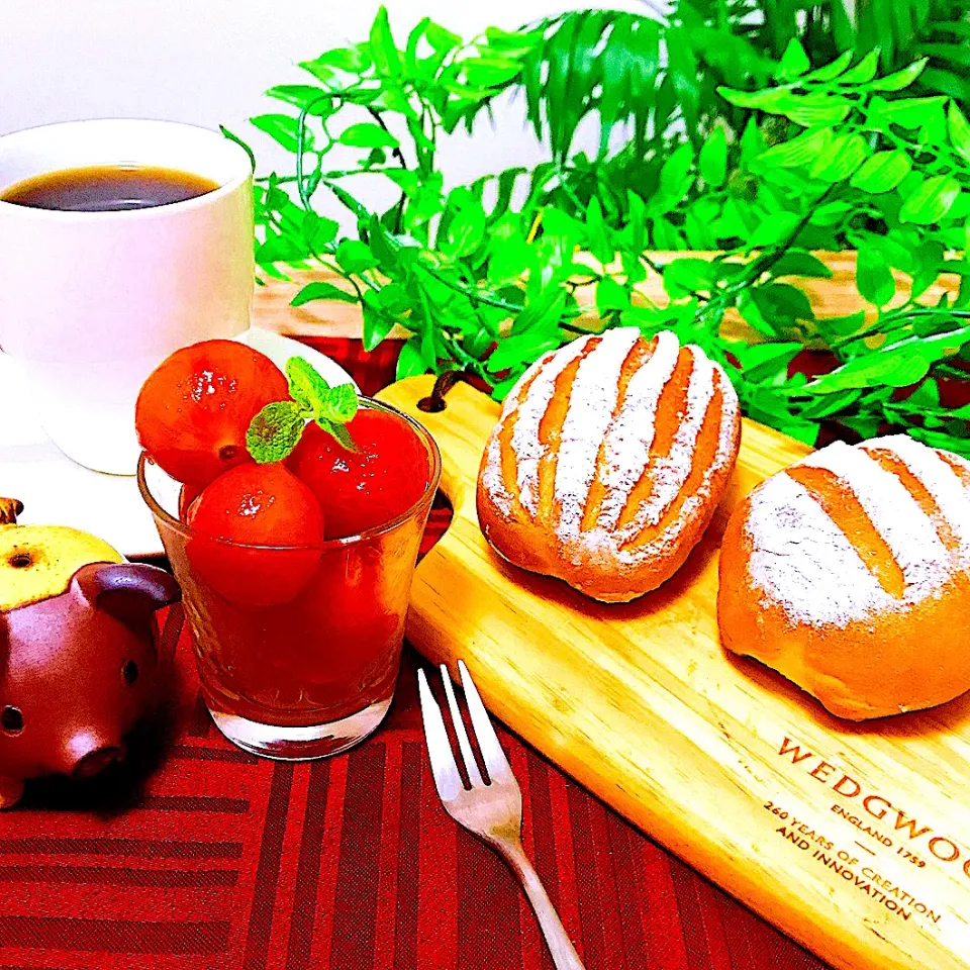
How far is the mint sprig near (299, 411) from me, looking through this camera in centimeters? Leave out the unit. -> 38.2
Let me check the distance from the fork tines near (464, 744) to the mint sprig near (299, 411). [centimeters] Leave out the unit. -> 9.2
What's the depth to pixel (566, 755) in centimeters? Leave out the unit. -> 40.3
How far is the scored bread crust near (609, 461) from me, looking through this camera in centimeters? Leave out the unit. -> 43.6
Which has more distance from the camera: the clear glass cup near (296, 622) or pixel (963, 156)? -> pixel (963, 156)
